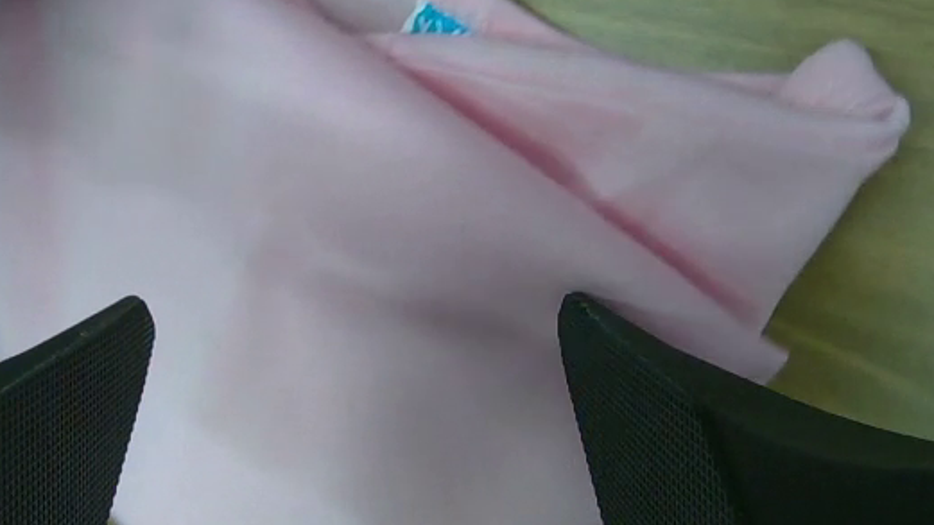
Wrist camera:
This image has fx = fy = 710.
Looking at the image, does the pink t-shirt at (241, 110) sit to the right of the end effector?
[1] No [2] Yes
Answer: [1] No
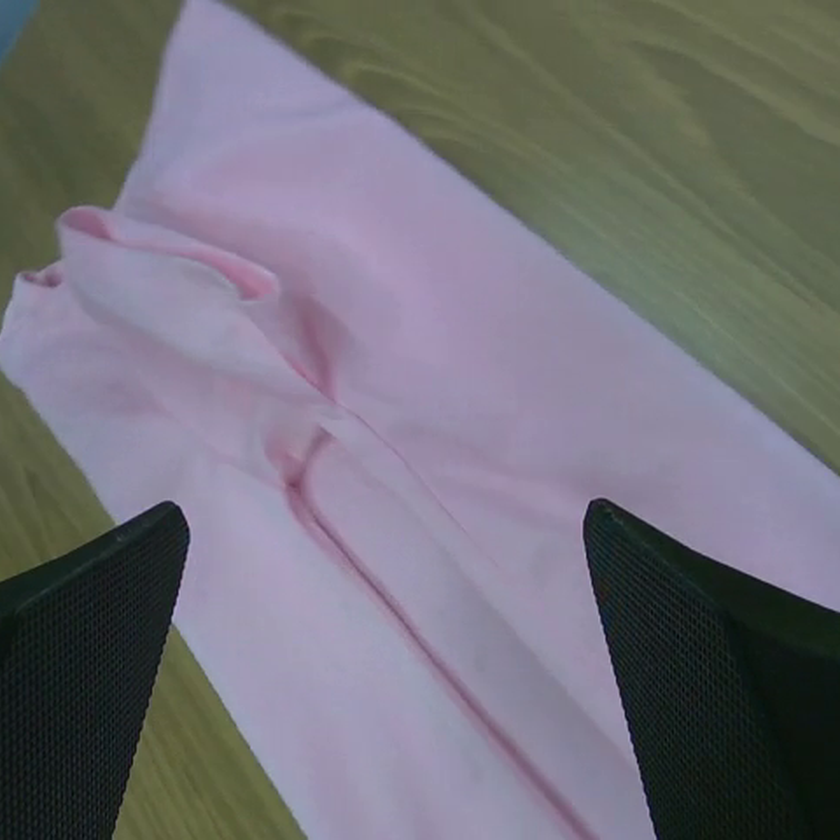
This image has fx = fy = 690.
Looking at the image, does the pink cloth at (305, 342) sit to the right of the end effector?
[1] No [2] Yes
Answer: [1] No
